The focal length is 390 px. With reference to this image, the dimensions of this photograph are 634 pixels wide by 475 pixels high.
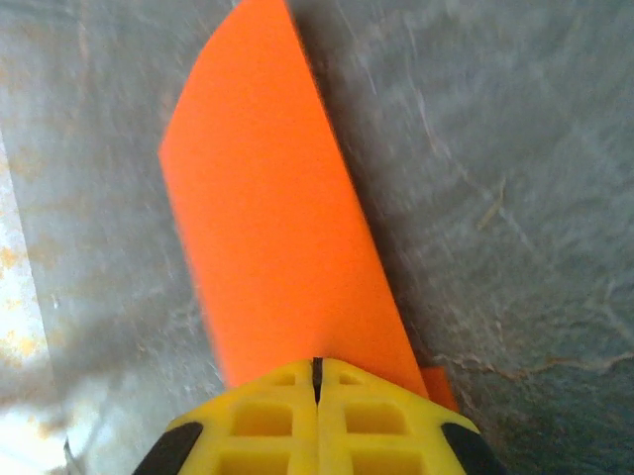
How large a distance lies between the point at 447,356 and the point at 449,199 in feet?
0.110

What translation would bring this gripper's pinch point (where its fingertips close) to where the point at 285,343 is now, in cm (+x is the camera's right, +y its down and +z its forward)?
(-1.1, -0.2, 2.5)

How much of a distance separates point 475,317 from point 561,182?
0.030 m

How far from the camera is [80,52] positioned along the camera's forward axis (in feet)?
0.738

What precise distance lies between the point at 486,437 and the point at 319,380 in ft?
0.118

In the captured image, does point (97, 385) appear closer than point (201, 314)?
No

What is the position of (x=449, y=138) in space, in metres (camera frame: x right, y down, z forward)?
(0.024, -0.018, 0.073)

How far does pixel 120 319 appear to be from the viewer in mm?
257

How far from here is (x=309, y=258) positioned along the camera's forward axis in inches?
4.18

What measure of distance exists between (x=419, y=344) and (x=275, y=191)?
2.26 inches

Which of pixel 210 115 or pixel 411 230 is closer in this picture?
pixel 411 230

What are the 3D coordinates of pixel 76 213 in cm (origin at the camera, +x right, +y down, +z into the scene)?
(-18.8, -1.6, 29.5)

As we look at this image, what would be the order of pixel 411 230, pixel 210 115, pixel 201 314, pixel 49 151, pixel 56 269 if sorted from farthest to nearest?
pixel 56 269 → pixel 49 151 → pixel 201 314 → pixel 210 115 → pixel 411 230

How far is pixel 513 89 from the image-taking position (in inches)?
2.52

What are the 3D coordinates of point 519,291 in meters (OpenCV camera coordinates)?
(0.036, 0.010, 0.069)

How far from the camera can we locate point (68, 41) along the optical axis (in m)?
0.239

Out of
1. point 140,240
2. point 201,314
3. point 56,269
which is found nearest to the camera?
point 201,314

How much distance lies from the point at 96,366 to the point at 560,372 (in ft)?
1.222

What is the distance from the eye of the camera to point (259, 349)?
132 mm

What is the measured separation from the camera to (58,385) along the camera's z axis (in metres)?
0.540

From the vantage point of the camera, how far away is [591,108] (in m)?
0.057

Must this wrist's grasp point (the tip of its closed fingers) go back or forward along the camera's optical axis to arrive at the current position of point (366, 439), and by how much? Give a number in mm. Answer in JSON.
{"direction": "back", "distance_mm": 34}

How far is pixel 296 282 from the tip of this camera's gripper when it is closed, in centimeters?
2.9

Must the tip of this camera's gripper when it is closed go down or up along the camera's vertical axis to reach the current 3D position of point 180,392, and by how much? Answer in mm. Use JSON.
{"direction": "down", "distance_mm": 46}

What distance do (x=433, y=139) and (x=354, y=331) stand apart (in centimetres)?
5.0

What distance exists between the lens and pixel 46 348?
618 mm

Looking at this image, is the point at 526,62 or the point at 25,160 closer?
the point at 526,62
